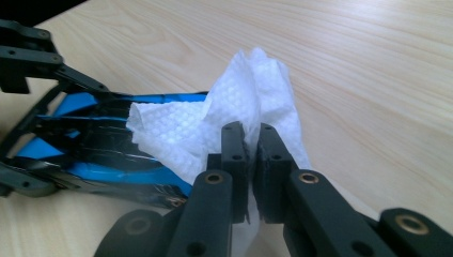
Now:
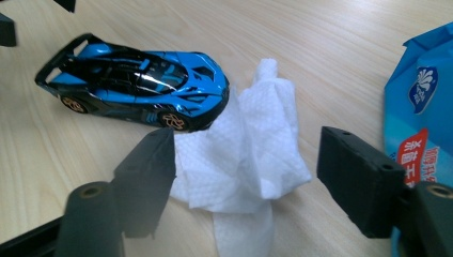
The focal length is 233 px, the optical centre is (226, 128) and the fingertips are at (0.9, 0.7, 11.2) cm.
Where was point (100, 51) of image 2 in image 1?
[82, 104]
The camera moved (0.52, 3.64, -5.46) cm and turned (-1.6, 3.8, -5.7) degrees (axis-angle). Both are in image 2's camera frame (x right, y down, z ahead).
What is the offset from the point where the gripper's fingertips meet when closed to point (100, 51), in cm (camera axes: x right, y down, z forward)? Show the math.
In image 1: (82, 104)
Lens distortion: small
With the camera's turn undone = (82, 104) rotated by (1.6, -3.8, 5.7) degrees = (63, 80)
Disparity in x = 63 - 100 = -37 px
Pixels from centre = 63 - 226 = -163 px
Depth = (focal length * move right - pixels from centre * move ahead) / disparity = (233 * 0.52 - (-163) * (-5.46)) / (-37) = (121.16 - 889.98) / (-37) = -768.82 / (-37) = 20.8 cm
Right of the camera = (x - centre x) * depth / focal length = (100 - 226) * 20.8 / 233 = -11.2 cm
Down from the camera = (y - centre y) * depth / focal length = (51 - 128) * 20.8 / 233 = -6.9 cm
Offset = (right, down, depth) - fingertips = (-11.2, -6.9, 20.8) - (0.9, 0.7, 11.2) = (-12.1, -7.6, 9.6) cm
Between the fingers? no
